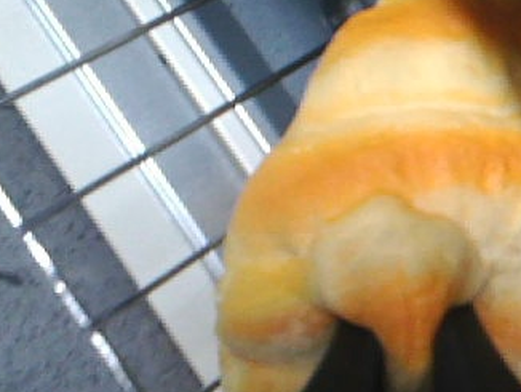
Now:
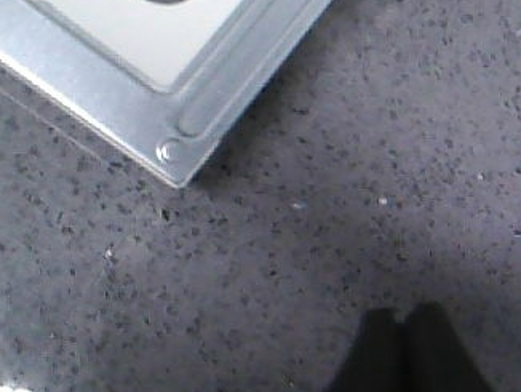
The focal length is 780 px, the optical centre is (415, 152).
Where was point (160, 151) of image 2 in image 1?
out of view
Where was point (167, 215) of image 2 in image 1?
out of view
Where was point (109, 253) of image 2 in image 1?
out of view
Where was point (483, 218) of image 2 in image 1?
out of view
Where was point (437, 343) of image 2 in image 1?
on the gripper
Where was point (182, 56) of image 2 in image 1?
out of view
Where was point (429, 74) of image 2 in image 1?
out of view
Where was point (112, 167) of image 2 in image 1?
out of view
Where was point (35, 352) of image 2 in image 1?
out of view
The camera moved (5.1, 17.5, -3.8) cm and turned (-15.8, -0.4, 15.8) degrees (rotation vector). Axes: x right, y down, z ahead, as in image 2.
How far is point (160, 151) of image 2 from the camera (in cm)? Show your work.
Same point in image 1: out of view, so can't triangulate
Depth by eye ~ 22.8 cm
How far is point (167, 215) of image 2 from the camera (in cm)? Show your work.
Same point in image 1: out of view, so can't triangulate
Depth by eye ~ 25.8 cm
